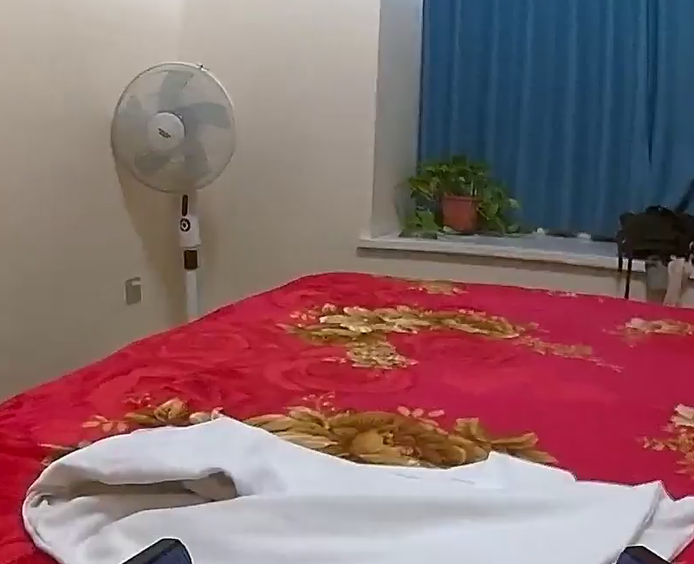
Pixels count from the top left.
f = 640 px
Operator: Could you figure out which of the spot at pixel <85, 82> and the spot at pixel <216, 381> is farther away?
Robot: the spot at pixel <85, 82>
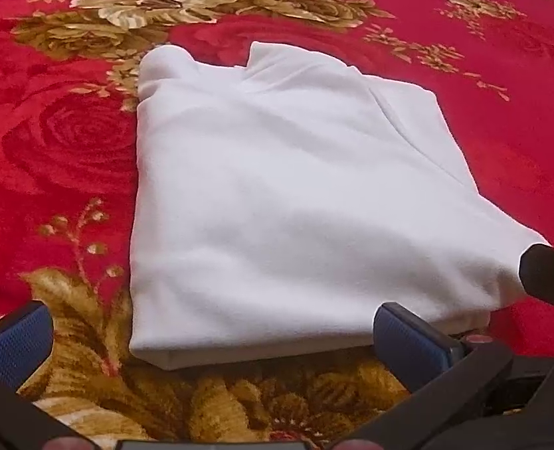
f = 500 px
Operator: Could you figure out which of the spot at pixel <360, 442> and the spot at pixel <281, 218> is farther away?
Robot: the spot at pixel <281, 218>
